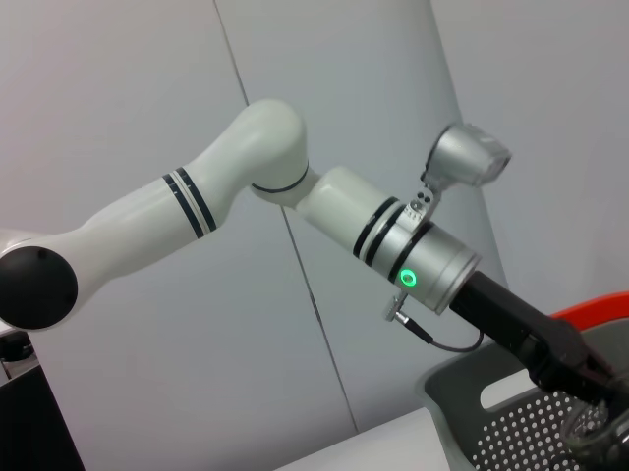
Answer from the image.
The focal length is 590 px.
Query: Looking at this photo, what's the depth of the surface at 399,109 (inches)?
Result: 34.3 in
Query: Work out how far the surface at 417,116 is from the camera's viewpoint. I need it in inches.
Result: 34.4 in
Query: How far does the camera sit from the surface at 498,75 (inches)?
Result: 30.4 in
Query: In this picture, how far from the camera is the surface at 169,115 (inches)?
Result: 33.4 in
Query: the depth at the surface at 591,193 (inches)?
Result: 27.8 in
